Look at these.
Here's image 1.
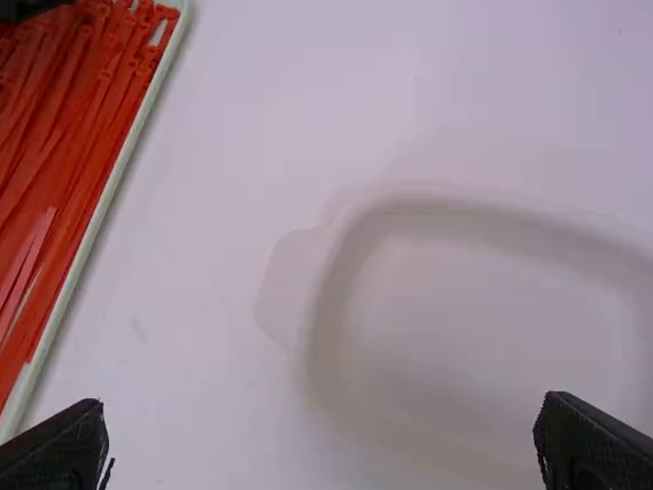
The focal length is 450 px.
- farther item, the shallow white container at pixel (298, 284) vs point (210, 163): point (210, 163)
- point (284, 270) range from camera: 231 mm
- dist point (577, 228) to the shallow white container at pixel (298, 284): 147 mm
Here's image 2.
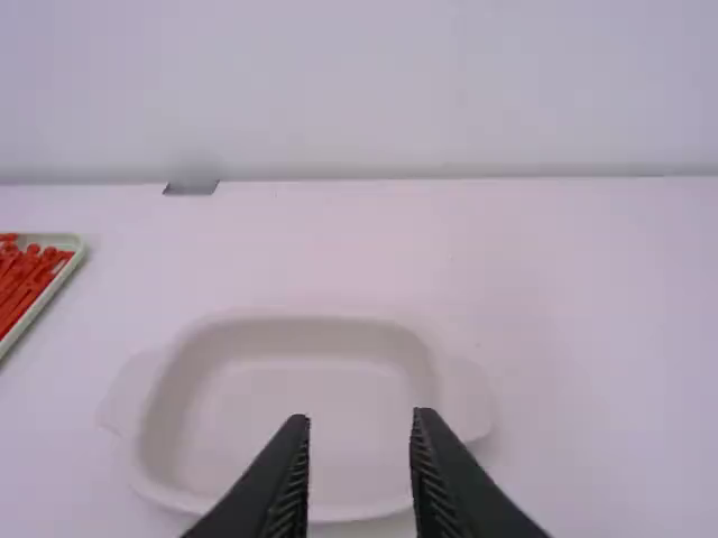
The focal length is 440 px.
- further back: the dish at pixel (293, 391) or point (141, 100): point (141, 100)
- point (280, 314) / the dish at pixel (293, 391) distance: 58 mm
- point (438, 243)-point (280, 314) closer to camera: point (280, 314)
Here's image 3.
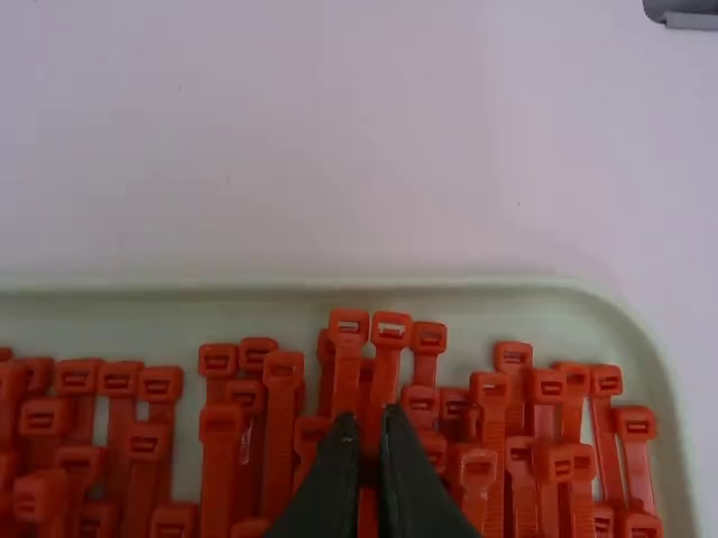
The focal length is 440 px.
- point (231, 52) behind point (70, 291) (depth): 30 mm
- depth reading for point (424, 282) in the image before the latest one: 409 mm
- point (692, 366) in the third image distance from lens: 134 mm
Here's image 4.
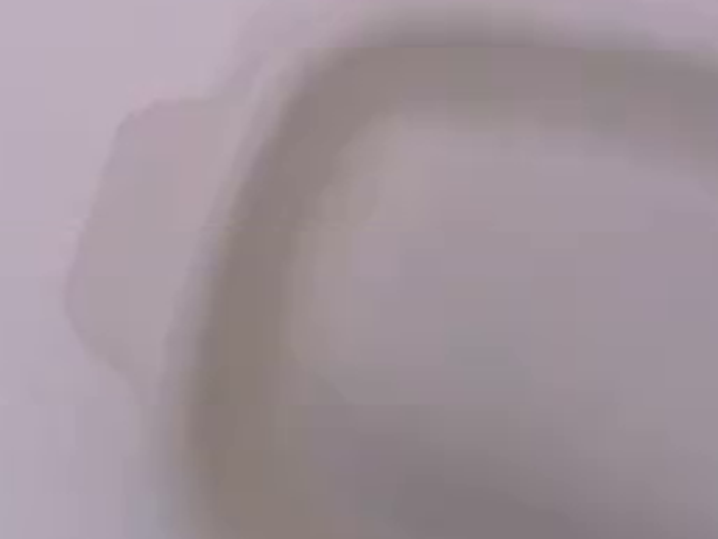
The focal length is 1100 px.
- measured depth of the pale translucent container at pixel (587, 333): 262 mm
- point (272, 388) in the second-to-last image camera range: 106 mm
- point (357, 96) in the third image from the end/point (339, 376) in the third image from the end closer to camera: point (339, 376) in the third image from the end
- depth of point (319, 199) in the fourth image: 262 mm
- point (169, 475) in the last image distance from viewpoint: 260 mm
